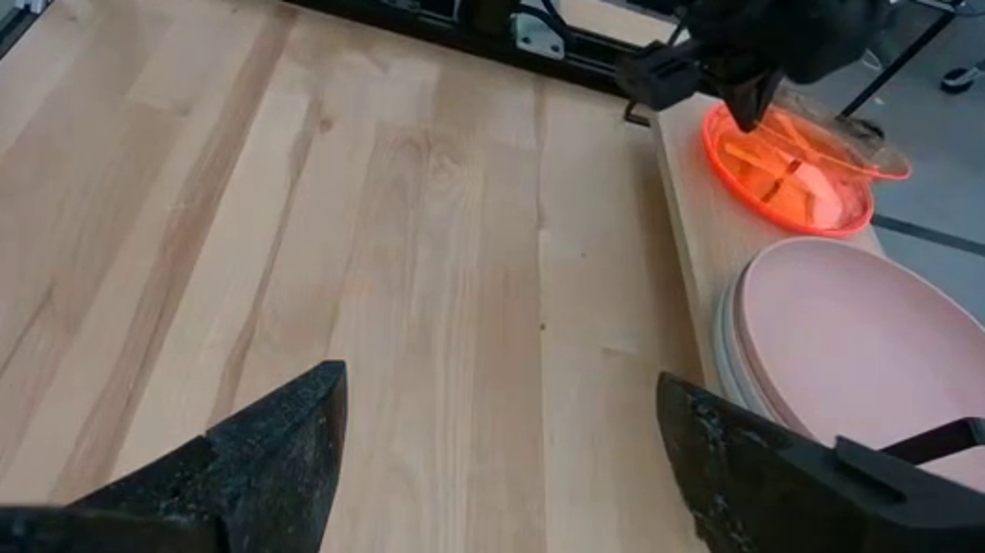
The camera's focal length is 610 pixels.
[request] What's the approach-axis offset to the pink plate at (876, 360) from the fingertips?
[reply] approx. 0.243 metres
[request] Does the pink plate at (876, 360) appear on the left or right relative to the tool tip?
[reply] right
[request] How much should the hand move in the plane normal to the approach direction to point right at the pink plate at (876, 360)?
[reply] 0.270 metres right, then 0.125 metres down
